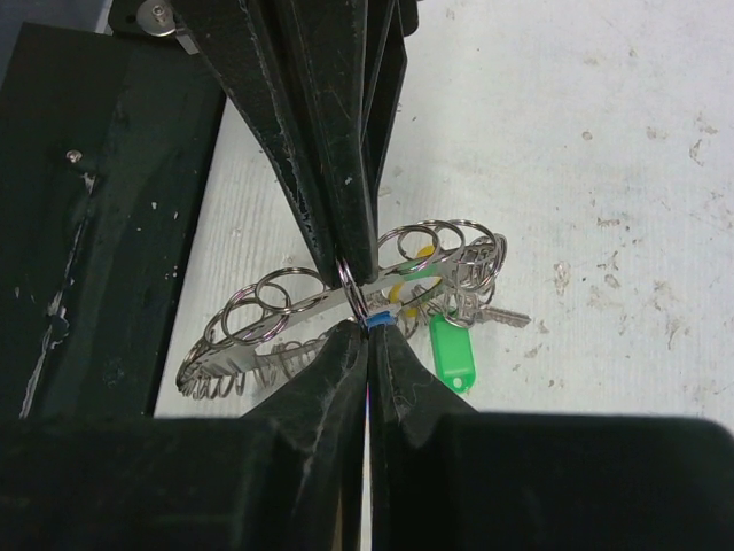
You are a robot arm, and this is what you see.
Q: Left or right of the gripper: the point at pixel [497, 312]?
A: right
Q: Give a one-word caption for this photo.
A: Keyring
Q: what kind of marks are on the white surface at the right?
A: brownish scuffs and stains
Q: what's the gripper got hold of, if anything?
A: a small metal ring
